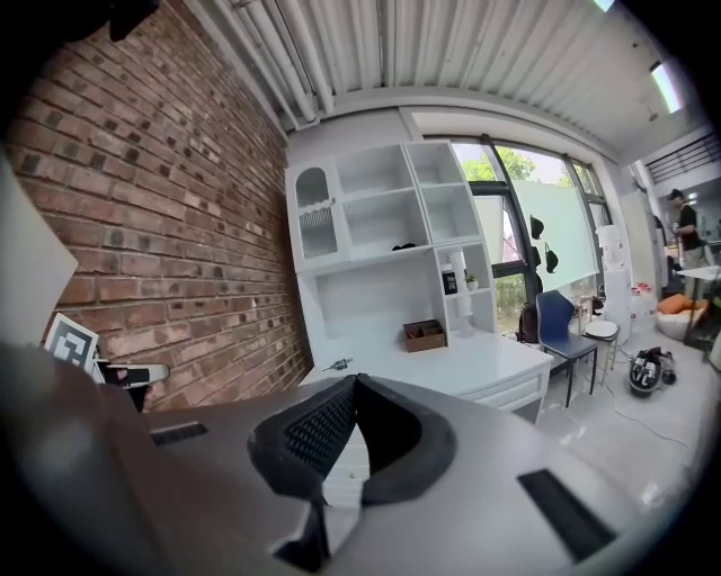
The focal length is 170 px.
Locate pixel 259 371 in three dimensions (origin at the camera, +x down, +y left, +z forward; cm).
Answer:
(33.1, 41.0, 59.3)

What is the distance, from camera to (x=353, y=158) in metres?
0.840

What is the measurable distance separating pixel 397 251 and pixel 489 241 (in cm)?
130.8

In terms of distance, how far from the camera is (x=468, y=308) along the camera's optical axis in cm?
101.1

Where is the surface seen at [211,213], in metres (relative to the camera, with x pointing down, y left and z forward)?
(-0.274, 0.529, 0.456)

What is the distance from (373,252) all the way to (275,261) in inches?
22.78

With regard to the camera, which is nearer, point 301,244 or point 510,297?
point 301,244

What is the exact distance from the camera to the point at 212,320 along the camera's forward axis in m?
0.432

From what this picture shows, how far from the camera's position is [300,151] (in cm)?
114.6

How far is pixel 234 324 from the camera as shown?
52.6 cm

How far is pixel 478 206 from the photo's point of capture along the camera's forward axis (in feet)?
4.605

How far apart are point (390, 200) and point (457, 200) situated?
0.407 meters

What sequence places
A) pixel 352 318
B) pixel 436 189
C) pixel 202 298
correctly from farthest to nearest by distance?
pixel 352 318
pixel 436 189
pixel 202 298

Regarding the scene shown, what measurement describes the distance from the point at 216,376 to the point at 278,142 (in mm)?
1539

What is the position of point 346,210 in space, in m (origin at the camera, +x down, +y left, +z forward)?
(-0.449, 0.081, 0.905)

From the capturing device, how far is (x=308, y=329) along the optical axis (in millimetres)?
839

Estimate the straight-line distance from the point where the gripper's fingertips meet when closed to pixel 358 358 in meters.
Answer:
0.812

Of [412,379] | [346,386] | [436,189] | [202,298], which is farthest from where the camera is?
[436,189]

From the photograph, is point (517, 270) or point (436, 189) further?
point (517, 270)

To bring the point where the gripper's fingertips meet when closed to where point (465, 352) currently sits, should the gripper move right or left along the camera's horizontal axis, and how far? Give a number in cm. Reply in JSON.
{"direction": "right", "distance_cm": 46.8}

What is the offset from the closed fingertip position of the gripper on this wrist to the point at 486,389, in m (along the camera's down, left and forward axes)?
(0.258, -0.398, 0.308)

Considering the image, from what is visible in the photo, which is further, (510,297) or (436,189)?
(510,297)

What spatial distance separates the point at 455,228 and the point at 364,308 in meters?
0.791

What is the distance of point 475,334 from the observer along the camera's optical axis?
2.632 feet

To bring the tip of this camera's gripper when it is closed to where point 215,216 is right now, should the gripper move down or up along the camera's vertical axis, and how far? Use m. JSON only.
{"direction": "up", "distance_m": 0.322}

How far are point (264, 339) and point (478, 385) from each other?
2.717 feet

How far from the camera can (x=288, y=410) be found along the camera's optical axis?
0.065 m
